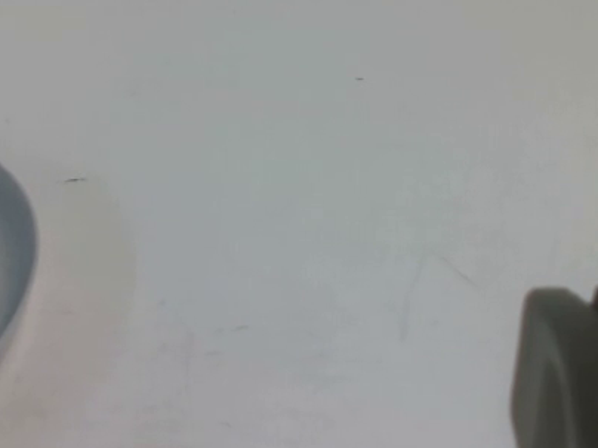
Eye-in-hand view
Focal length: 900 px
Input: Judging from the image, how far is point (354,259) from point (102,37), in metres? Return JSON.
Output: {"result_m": 0.202}
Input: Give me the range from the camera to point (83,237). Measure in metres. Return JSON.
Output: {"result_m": 0.346}
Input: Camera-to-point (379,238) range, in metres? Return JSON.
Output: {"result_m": 0.349}
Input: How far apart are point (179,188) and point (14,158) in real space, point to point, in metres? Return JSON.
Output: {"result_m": 0.076}
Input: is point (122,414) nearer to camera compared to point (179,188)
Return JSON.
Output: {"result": true}
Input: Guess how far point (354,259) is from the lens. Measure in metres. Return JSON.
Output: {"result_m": 0.341}
